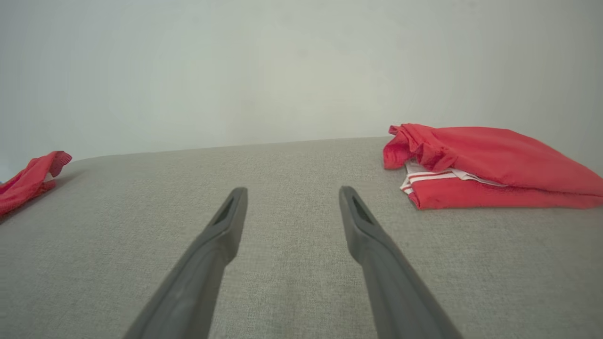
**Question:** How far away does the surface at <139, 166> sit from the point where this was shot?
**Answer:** 0.377m from the camera.

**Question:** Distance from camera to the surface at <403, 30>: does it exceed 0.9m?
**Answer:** no

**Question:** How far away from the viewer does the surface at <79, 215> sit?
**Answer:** Estimated at 0.278m.

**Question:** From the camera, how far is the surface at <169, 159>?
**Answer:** Estimated at 0.392m.

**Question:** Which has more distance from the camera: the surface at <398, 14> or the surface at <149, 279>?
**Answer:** The surface at <398, 14> is the farther one.

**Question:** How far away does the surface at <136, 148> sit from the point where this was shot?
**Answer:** Its depth is about 0.667m.

